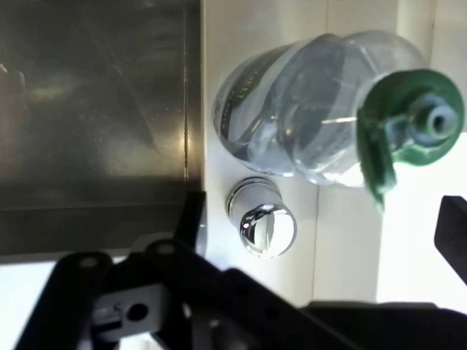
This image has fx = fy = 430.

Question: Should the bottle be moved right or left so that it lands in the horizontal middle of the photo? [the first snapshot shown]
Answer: Left.

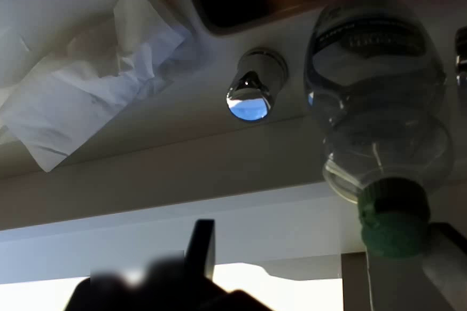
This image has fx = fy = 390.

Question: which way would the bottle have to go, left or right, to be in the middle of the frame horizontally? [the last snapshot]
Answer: Left.

